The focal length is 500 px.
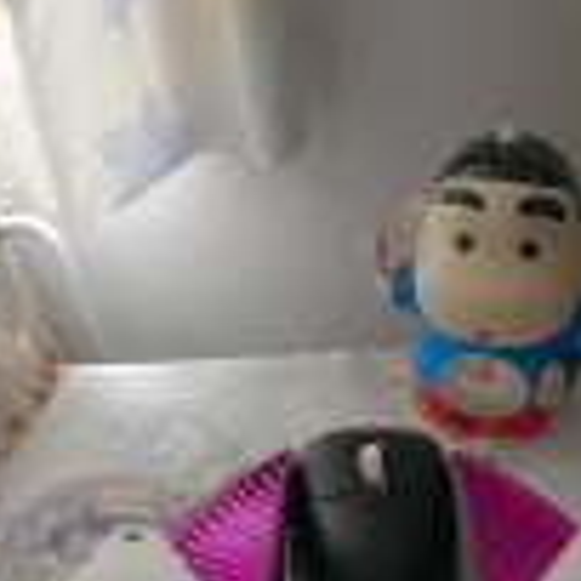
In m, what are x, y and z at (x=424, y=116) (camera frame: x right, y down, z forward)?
(0.160, -0.214, 0.571)

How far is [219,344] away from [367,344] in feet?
0.787

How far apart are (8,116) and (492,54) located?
0.582 metres

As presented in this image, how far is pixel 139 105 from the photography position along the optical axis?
0.496m

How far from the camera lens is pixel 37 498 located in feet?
1.177

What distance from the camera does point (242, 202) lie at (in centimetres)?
66.6

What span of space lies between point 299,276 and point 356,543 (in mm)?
621

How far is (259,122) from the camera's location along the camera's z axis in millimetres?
491

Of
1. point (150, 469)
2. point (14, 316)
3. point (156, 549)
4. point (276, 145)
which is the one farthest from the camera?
point (14, 316)

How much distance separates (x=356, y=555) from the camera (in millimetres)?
105

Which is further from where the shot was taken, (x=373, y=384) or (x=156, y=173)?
(x=156, y=173)

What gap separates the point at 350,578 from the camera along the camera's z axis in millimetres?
102

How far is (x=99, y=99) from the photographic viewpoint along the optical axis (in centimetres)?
45.3

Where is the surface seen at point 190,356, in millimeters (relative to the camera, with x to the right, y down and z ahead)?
(-171, 111, 832)

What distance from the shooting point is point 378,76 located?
55.2 centimetres

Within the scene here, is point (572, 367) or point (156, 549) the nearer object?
point (156, 549)

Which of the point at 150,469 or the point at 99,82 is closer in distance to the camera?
the point at 150,469

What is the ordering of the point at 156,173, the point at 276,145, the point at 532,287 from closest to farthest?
the point at 532,287, the point at 276,145, the point at 156,173

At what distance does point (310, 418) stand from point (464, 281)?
0.644 ft

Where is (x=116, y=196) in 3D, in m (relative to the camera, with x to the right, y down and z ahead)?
(-0.190, -0.098, 0.510)

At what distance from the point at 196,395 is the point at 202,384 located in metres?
0.014

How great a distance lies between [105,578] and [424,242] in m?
0.260

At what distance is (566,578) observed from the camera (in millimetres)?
72
